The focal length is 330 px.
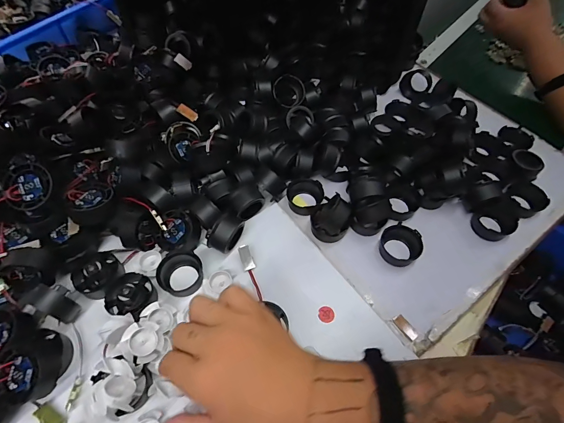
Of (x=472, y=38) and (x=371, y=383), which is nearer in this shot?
(x=371, y=383)

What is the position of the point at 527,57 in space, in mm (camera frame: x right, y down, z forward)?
(500, -313, 678)

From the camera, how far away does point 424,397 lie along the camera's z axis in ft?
0.819

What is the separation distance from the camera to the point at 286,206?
0.495 meters

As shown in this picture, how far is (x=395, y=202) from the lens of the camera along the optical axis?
502 mm

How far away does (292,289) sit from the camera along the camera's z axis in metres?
0.415

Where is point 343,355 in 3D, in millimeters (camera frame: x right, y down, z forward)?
(68, 158, 367)

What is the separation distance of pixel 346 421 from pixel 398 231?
268 mm

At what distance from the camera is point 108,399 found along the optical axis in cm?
30.6

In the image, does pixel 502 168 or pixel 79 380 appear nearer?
pixel 79 380

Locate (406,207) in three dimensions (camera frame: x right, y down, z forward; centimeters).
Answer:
(18.5, -0.5, 49.4)

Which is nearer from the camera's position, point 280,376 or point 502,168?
point 280,376

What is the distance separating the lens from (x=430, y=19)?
46.77 inches

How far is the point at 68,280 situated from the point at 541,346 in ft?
2.575

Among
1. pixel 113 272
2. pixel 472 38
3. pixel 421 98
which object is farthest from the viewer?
pixel 472 38

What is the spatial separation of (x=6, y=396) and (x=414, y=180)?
0.528m

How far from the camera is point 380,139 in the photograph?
20.84 inches

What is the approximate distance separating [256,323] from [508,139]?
0.532 metres

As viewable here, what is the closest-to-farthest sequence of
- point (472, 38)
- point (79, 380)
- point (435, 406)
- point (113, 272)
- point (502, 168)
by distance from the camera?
point (435, 406) < point (79, 380) < point (113, 272) < point (502, 168) < point (472, 38)

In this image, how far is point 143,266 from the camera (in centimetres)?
42.1

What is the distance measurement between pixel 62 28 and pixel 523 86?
36.33 inches

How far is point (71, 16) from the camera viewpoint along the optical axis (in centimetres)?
66.0

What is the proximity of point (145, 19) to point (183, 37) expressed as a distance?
0.120 m
